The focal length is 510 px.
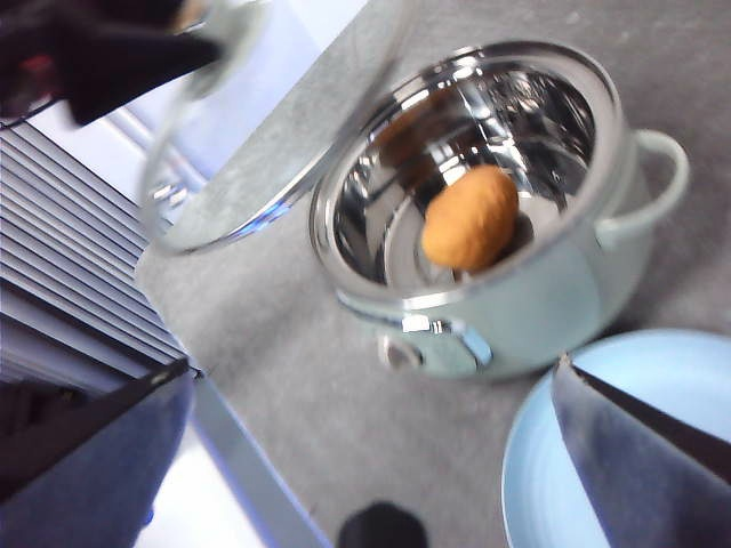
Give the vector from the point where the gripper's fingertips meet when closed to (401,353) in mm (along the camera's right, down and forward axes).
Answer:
(19, 31, 226)

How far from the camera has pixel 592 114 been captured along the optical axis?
328mm

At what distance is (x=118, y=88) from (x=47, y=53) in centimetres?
3.8

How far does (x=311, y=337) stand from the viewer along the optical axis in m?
0.539

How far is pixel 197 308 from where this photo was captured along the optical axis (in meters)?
0.666

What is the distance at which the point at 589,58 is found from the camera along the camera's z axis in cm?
33.3

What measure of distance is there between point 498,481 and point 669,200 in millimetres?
221

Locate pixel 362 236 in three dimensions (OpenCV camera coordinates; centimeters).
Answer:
(-1.0, -3.0, 43.6)

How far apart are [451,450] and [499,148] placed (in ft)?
0.827

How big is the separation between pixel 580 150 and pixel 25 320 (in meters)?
1.408

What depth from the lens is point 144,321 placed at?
5.102ft

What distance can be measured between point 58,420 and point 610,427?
0.350 ft

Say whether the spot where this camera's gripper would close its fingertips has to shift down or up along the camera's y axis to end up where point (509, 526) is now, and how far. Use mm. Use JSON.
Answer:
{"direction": "down", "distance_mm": 137}

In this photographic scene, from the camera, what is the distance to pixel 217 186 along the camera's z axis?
2.663ft

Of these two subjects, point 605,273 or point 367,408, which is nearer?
point 605,273

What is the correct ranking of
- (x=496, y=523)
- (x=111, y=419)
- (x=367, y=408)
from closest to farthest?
(x=111, y=419)
(x=496, y=523)
(x=367, y=408)

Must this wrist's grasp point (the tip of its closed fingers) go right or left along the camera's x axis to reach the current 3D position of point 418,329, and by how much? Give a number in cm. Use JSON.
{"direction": "right", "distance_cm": 2.9}

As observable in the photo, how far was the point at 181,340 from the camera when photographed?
647mm

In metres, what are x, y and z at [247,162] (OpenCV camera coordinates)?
(-0.199, -0.172, 0.806)

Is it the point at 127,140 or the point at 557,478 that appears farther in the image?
the point at 127,140

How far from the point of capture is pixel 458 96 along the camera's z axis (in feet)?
1.399

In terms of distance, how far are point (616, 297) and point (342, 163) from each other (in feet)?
0.788

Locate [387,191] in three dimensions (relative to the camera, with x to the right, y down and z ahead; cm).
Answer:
(1.2, -7.2, 45.8)

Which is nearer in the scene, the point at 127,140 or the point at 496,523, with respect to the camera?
the point at 496,523

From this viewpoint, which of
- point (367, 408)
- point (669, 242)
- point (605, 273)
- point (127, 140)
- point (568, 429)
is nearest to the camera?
point (568, 429)

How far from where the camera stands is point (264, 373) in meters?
0.544

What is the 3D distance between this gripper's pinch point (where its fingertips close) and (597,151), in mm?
239
